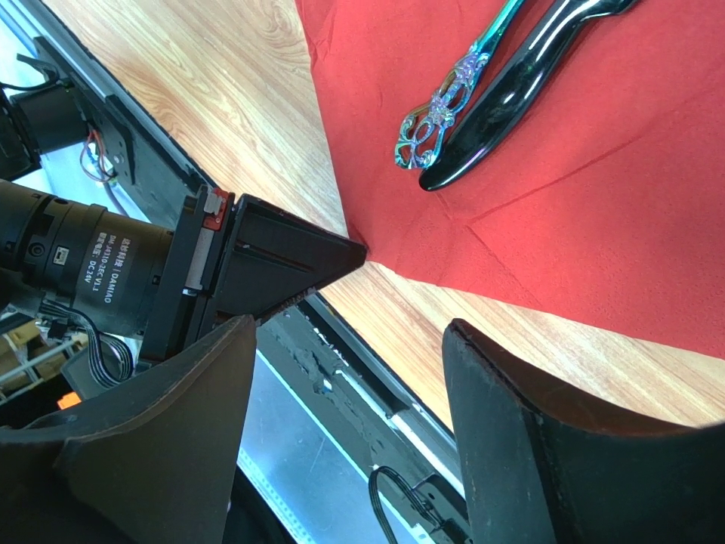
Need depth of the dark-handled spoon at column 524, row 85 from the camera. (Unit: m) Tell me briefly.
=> About 0.166 m.
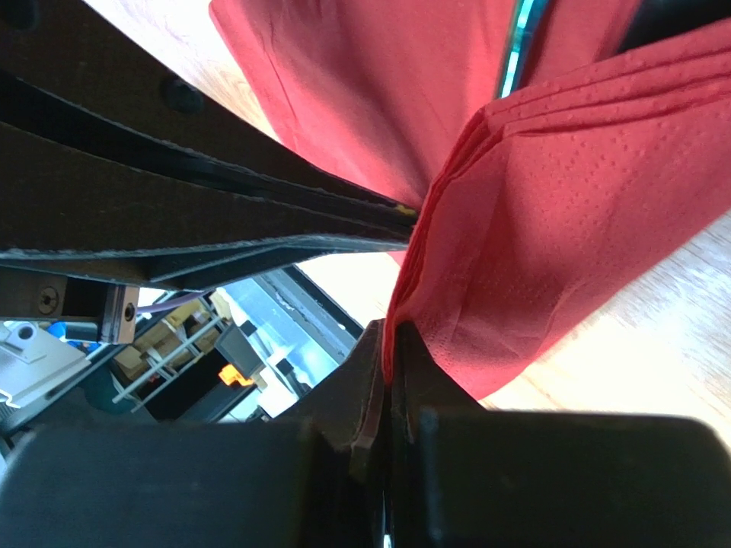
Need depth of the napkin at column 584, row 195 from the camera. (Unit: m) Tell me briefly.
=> About 0.088 m.
